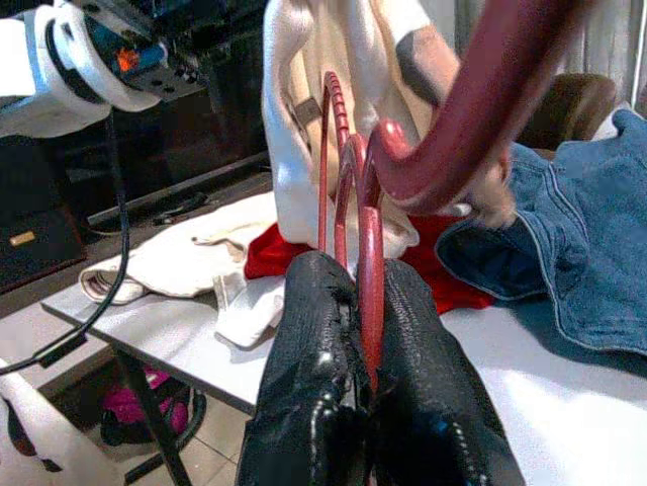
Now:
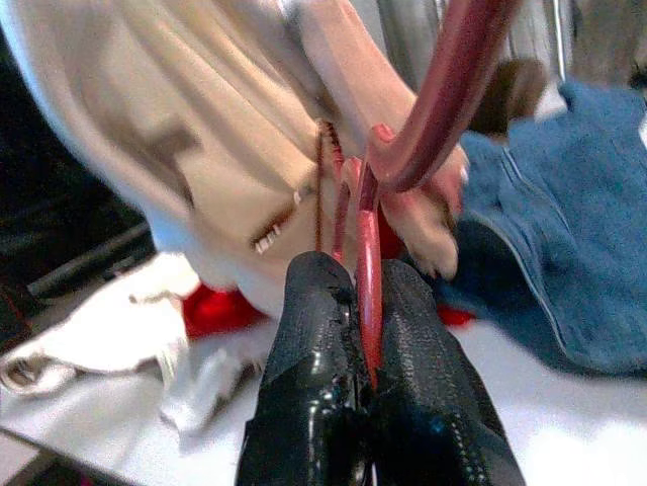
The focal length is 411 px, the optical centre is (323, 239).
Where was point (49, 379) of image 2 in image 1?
[120, 291]
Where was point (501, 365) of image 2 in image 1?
[507, 339]
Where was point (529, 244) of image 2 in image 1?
[551, 247]
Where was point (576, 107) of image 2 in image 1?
[625, 137]
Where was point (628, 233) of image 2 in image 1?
[640, 252]
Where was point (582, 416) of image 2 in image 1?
[564, 384]
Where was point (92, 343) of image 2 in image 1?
[158, 269]
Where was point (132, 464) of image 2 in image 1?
[193, 362]
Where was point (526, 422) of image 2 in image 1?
[517, 382]
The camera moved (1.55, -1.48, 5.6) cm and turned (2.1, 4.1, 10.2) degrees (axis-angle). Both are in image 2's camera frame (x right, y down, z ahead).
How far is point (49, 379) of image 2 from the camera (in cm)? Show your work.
Same point in image 1: (120, 291)
Lens distortion: small
Corrected for the turn = (120, 291) rotated by (-2.1, -4.1, -10.2) degrees = (95, 348)
Disparity in x = 95 - 49 = 46 px
Pixels from centre = 95 - 323 = -228 px
Depth = (focal length · move right - pixels from centre · move ahead) / disparity = (411 · 1.55 - (-228) · 5.6) / 46 = (637.05 - (-1276.8)) / 46 = 1913.85 / 46 = 41.6 cm
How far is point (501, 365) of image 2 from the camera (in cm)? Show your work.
Same point in image 1: (507, 339)
Lens distortion: small
Corrected for the turn = (507, 339) rotated by (-2.1, -4.1, -10.2) degrees = (490, 321)
Disparity in y = 321 - 365 = -44 px
Pixels from centre = 321 - 239 = 82 px
Depth = (focal length · move down - pixels from centre · move ahead) / disparity = (411 · (-1.48) - 82 · 5.6) / (-44) = (-608.28 - 459.2) / (-44) = -1067.48 / (-44) = 24.3 cm
